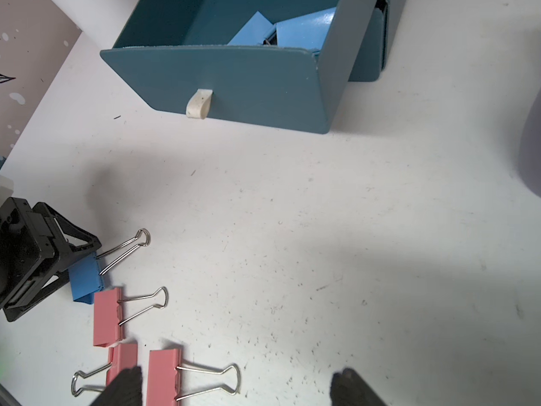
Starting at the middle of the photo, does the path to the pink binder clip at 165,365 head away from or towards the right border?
away from
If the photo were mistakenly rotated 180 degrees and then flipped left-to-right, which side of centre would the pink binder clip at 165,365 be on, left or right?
left
